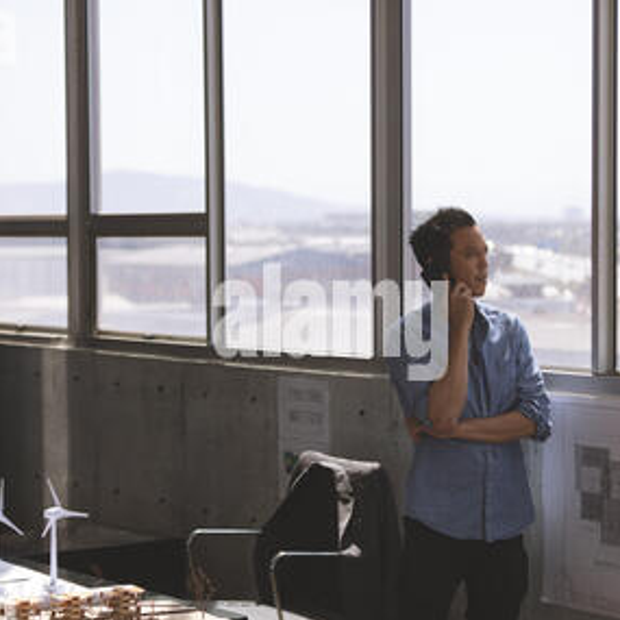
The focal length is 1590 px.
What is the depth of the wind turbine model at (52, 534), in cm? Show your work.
Edges: (56, 489), (48, 588)
Real span ~ 27.5 cm
Span in the image = sqrt((56 - 48)**2 + (588 - 489)**2) = 99 px
Depth = focal length * real span / span in the image = 1590 * 27.5 / 99 = 441.7 cm
